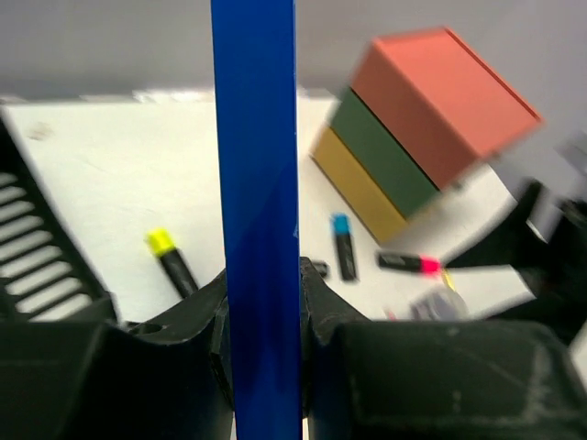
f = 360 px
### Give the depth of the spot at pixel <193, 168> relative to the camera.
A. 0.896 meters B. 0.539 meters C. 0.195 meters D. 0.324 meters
B

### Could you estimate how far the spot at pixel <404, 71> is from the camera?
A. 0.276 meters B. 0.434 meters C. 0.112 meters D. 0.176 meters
B

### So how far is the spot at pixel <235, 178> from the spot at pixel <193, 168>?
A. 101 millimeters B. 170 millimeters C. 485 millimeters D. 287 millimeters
C

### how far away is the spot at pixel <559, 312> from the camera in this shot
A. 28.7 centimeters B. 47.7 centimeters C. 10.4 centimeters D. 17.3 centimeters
A

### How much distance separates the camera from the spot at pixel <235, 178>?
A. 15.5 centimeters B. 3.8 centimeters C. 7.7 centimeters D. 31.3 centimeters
C

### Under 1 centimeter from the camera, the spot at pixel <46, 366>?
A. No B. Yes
A

